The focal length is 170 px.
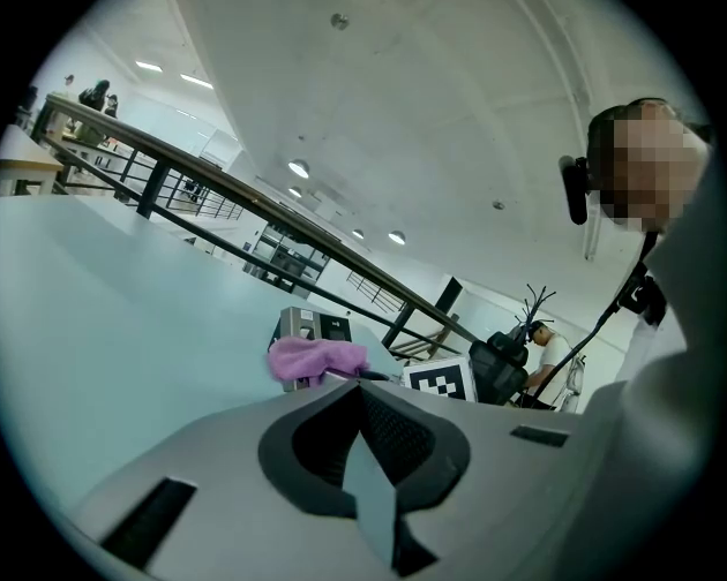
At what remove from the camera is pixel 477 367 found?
130.3cm

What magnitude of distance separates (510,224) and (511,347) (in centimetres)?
255.9

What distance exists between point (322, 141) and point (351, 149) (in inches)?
30.50

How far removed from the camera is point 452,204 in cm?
303.6

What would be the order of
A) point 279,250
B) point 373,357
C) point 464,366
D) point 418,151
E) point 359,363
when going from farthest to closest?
point 279,250
point 418,151
point 373,357
point 359,363
point 464,366

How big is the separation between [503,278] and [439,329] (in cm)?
205.8

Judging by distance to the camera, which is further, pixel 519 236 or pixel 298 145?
pixel 298 145

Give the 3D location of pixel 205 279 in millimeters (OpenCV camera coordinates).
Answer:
(-392, -27, 348)

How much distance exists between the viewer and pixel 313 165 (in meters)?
4.21

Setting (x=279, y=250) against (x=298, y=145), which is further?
(x=279, y=250)

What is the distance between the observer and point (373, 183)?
387.1 centimetres

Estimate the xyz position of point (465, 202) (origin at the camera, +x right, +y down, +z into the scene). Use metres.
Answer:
(1.916, -1.663, 2.797)

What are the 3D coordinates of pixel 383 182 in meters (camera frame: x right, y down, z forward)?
(0.468, -2.520, 3.672)

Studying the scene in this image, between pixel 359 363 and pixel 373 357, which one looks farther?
pixel 373 357

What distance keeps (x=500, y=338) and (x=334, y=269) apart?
6.80 meters

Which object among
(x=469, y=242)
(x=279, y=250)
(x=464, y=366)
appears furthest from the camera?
(x=279, y=250)

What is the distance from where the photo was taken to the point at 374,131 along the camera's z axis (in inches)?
100.41

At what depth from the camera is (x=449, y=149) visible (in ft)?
7.07

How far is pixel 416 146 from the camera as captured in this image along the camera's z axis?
8.044ft

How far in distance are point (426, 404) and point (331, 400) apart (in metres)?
0.05

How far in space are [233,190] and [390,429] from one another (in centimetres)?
76.8

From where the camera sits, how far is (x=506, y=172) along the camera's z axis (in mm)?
1873

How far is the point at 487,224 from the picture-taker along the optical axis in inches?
111.96
